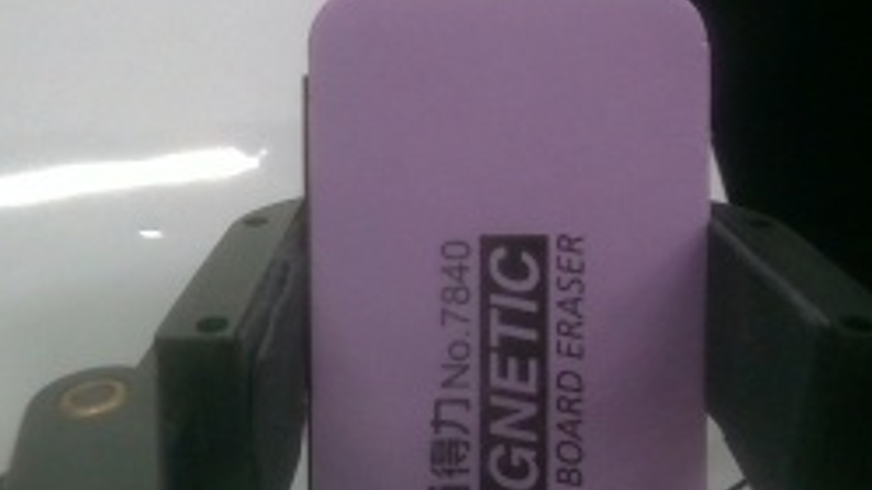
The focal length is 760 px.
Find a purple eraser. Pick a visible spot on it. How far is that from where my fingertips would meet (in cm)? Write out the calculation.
Where the fingertips would meet: pixel (492, 260), depth ≈ 11.4 cm
Purple eraser: pixel (513, 103), depth ≈ 8.9 cm
Ahead = object depth - fingertip depth = 8.9 - 11.4 = -2.5 cm
Right of the fingertips ≈ 0.0 cm
Down from the fingertips ≈ -2.0 cm
Total distance = √(ahead² + right² + down²) = √((-2.5)² + 0.0² + (-2.0)²) = 3.2 cm
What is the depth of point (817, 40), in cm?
135.7
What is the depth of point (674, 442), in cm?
8.5
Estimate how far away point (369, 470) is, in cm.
8.4
